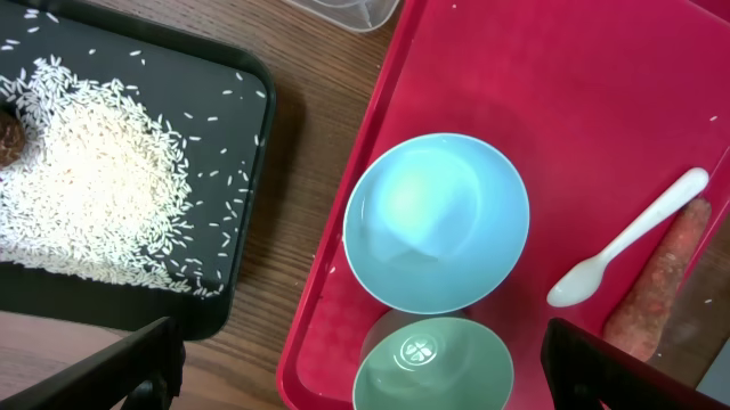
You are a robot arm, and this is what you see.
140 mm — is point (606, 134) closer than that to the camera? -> no
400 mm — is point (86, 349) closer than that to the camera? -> yes
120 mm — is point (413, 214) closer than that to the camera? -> no
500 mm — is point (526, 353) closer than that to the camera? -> yes
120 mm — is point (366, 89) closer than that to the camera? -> no
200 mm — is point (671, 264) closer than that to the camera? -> no
